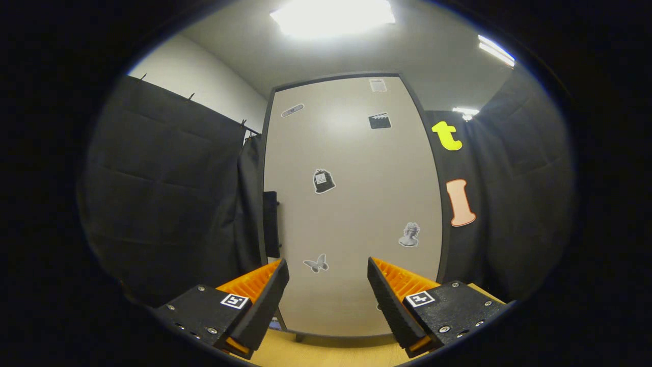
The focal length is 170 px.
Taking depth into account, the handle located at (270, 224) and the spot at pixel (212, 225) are 102.9 cm apart.
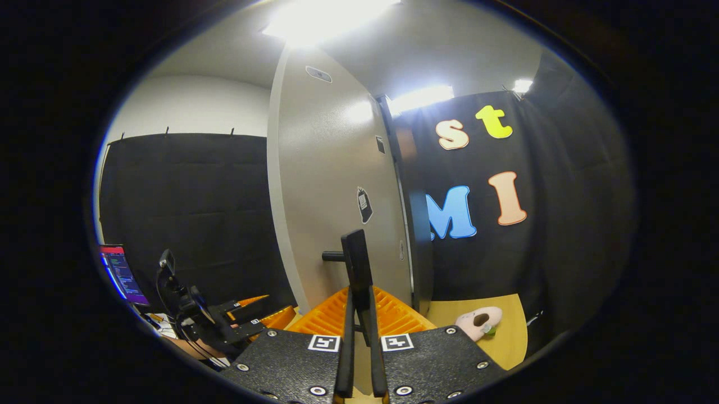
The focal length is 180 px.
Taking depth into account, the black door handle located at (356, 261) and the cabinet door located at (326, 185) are 7.7 cm apart.
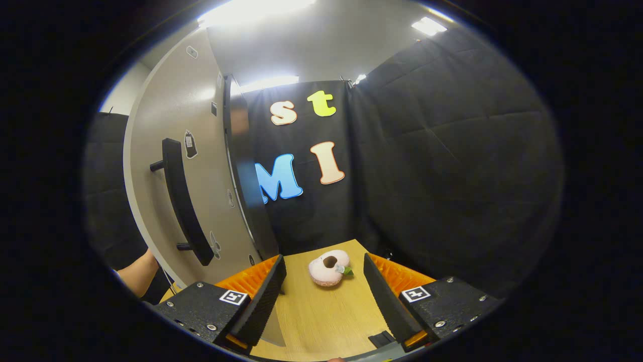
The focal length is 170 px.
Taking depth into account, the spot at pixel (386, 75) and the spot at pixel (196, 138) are 102.0 cm apart.
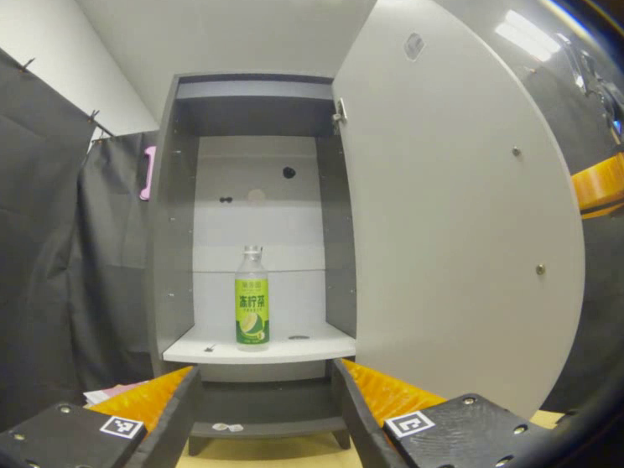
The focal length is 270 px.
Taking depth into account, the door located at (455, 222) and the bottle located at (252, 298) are 34.5 cm apart.
